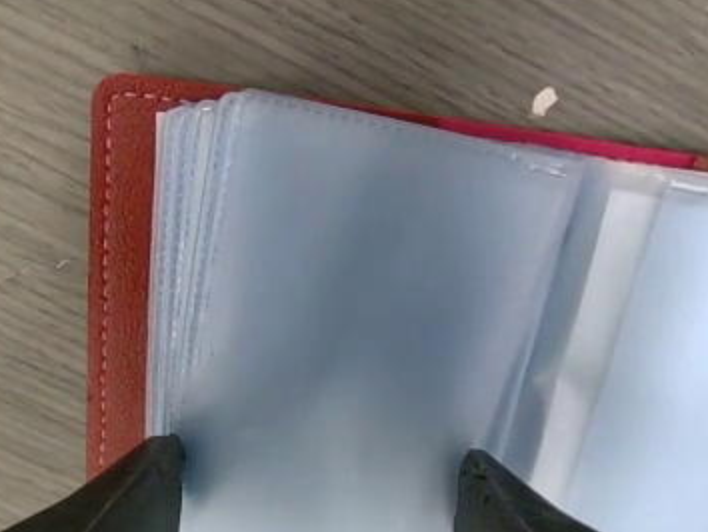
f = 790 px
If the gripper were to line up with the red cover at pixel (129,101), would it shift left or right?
left
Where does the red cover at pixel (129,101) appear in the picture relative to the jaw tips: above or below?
above
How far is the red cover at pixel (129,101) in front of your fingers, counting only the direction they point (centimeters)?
4.0 cm
